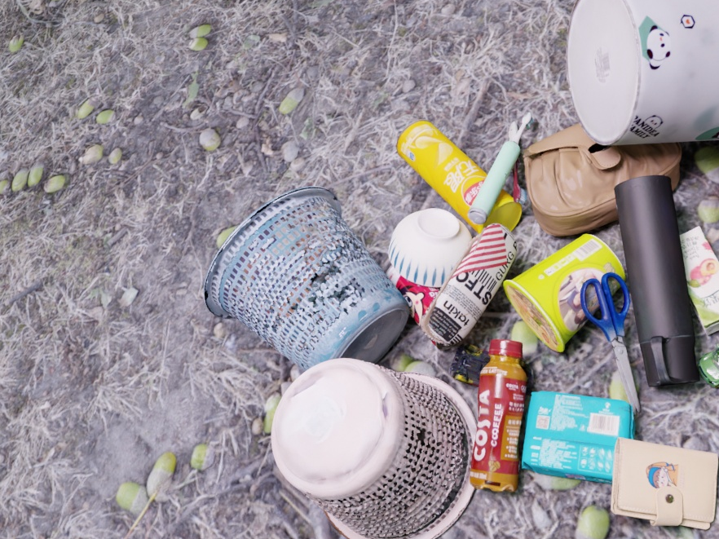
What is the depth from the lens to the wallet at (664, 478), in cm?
81.3
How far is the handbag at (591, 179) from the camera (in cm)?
98.3
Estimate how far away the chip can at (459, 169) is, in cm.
106.1
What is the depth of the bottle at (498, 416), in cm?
88.9
